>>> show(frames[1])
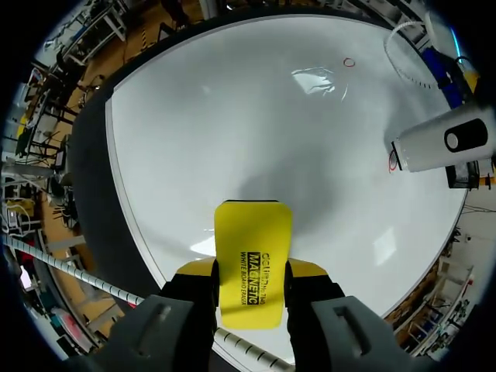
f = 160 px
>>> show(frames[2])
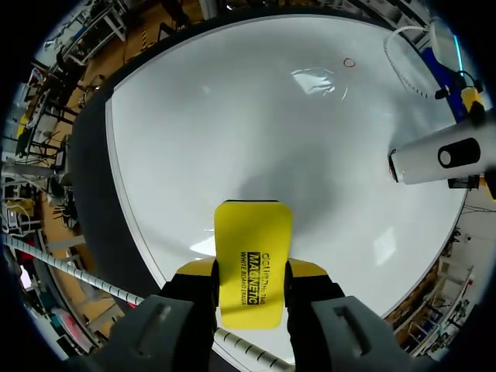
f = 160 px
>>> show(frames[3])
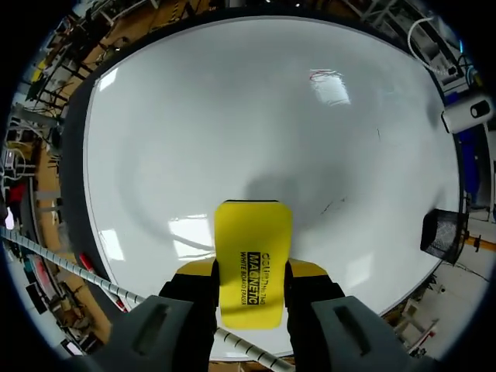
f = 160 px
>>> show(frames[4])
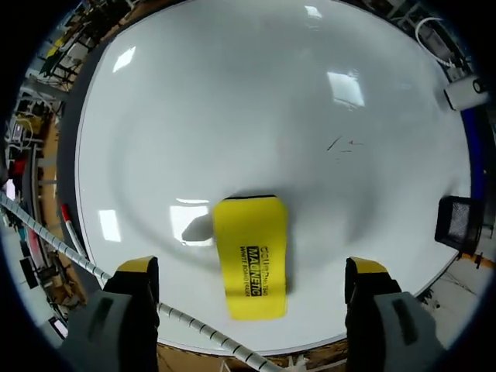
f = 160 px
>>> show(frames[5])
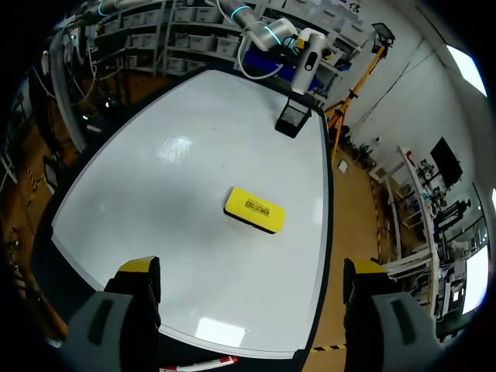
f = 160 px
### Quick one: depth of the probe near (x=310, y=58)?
~11.2 inches.

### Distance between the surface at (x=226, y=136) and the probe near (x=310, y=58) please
~11.8 inches.

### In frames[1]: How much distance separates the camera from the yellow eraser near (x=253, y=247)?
~3.7 inches.

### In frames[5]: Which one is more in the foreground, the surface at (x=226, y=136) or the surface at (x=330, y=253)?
The surface at (x=330, y=253).

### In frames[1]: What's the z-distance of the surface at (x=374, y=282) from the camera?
~6.0 inches.

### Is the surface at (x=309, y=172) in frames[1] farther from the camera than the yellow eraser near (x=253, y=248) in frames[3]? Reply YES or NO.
YES.

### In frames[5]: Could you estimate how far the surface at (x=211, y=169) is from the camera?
~13.2 inches.

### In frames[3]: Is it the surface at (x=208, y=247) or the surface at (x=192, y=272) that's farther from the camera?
The surface at (x=208, y=247).

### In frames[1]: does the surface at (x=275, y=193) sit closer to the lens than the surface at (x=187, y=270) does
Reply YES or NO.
NO.

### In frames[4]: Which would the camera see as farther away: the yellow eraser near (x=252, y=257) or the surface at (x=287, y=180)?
The surface at (x=287, y=180).

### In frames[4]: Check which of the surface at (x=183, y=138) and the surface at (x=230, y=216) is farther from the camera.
The surface at (x=183, y=138).

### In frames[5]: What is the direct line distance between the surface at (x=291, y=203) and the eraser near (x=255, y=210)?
~4.0 inches.

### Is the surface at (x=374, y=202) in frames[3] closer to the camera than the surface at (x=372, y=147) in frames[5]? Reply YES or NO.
YES.

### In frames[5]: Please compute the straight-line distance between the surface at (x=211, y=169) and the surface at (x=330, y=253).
~12.6 inches.

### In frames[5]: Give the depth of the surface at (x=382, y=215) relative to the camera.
~68.4 inches.

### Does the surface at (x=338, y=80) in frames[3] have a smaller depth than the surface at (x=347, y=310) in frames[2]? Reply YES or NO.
NO.

